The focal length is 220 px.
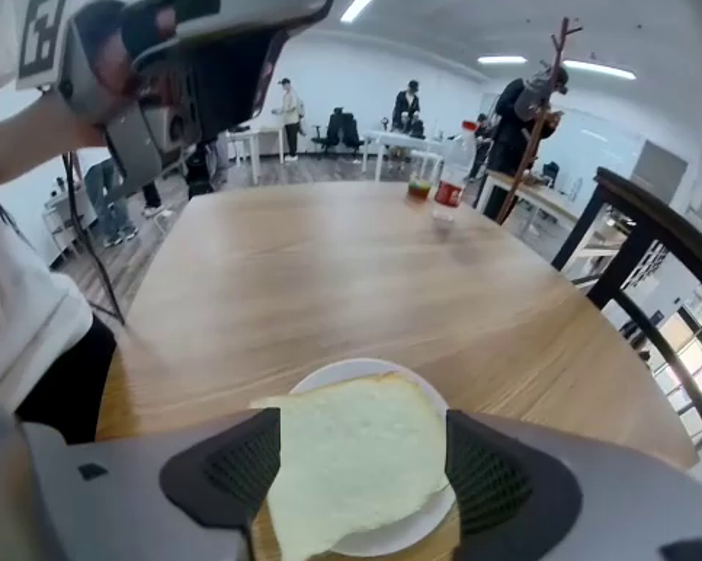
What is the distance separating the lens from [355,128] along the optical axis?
4774 mm

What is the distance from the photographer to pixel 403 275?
0.332 m

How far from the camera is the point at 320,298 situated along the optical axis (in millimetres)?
280

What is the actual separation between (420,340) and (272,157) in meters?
5.870

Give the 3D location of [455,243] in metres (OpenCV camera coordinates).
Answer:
(0.218, -0.081, 0.436)

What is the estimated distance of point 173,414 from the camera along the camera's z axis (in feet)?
0.486

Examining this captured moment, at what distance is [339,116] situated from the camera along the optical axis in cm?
466.7

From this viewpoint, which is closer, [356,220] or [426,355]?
[426,355]

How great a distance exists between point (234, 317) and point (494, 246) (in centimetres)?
52.8

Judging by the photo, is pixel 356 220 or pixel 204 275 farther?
pixel 356 220

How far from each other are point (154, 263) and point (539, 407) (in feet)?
1.956

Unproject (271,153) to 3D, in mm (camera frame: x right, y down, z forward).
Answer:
(-1878, -3042, 4798)

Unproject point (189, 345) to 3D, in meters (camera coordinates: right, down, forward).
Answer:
(-0.181, 0.068, 0.208)

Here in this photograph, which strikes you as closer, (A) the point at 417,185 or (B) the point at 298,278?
(B) the point at 298,278

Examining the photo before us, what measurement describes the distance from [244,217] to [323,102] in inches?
230.56

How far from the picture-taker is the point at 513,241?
19.41 inches

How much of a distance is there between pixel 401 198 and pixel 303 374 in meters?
0.568

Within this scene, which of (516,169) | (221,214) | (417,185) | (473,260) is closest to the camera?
(473,260)

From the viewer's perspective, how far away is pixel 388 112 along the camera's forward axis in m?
4.952

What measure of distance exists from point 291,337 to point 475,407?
205 millimetres

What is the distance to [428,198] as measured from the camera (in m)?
0.650

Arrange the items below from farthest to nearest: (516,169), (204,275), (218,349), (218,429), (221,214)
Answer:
(516,169)
(221,214)
(204,275)
(218,349)
(218,429)

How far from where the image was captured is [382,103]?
4.795m
